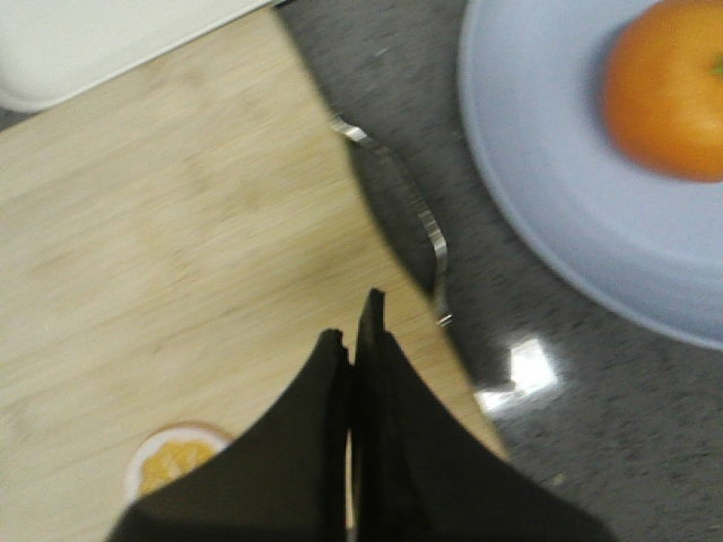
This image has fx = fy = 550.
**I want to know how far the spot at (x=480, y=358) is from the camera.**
About 10.0 in.

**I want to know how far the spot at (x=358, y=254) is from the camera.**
About 9.9 in.

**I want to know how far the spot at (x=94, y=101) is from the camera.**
About 10.7 in.

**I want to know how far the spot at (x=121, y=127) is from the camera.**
About 10.6 in.

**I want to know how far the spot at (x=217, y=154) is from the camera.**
About 10.4 in.

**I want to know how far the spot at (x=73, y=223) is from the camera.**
About 10.5 in.

